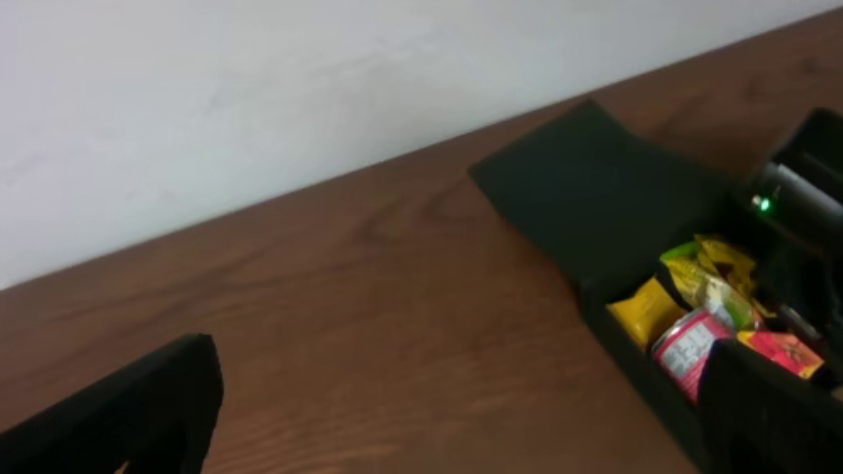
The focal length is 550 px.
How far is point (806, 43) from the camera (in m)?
0.76
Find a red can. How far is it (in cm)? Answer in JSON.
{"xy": [682, 347], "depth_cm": 48.3}
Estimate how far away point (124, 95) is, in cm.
62.0
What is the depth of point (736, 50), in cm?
77.0
